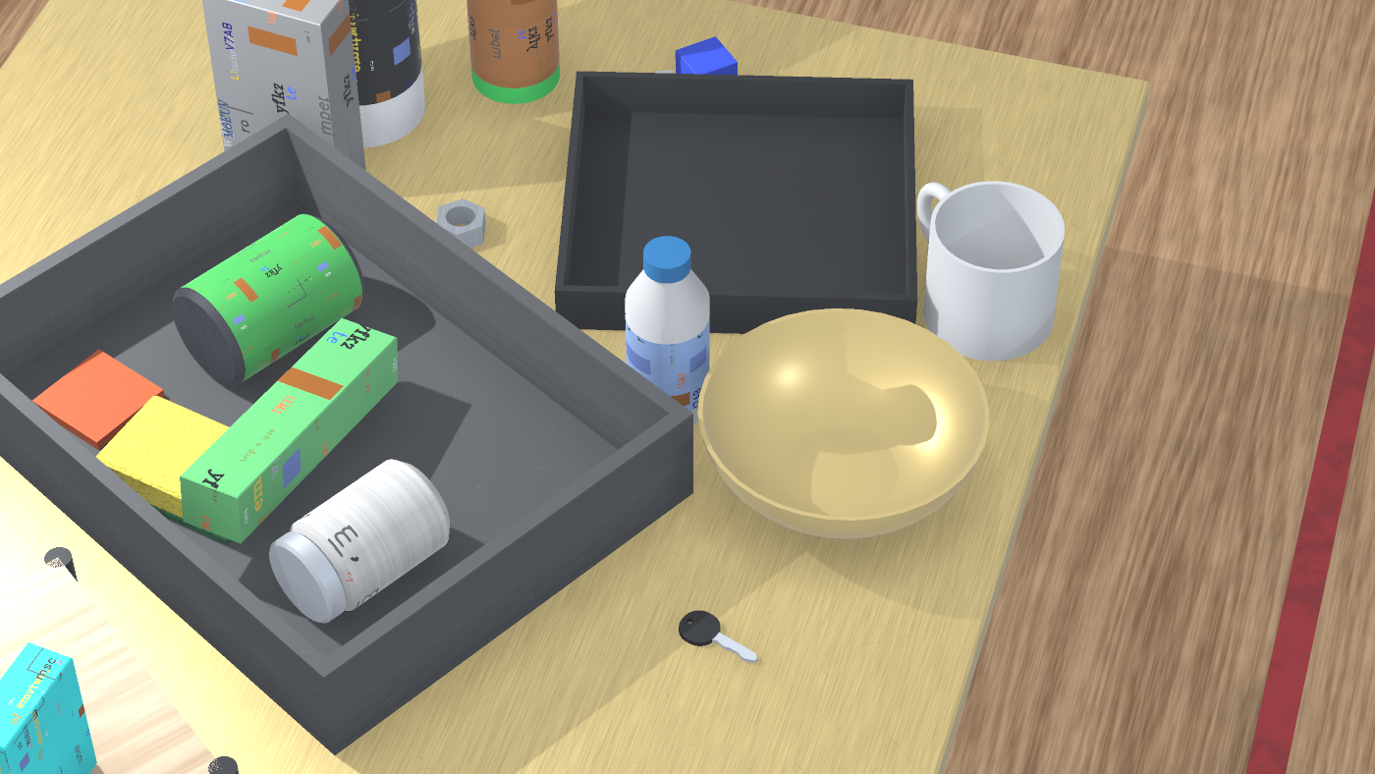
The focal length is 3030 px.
distance the bottle seen at (669, 322) to the can seen at (268, 299):
0.3m
the spot at (146, 471) camera distance:
1.9m
3D dist the box seen at (289, 430) to the tile seen at (97, 398):
0.2m
